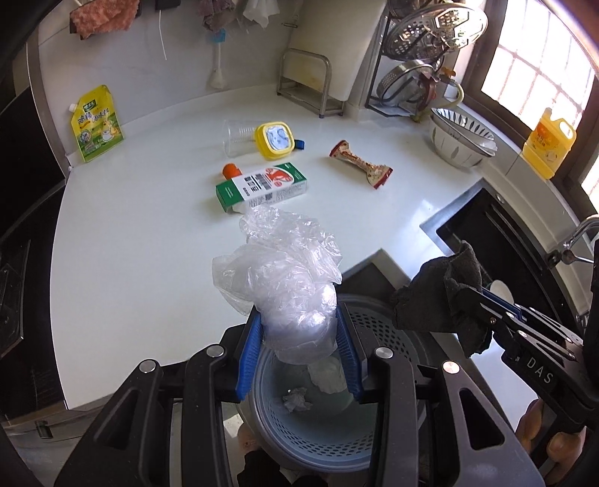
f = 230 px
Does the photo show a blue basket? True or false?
True

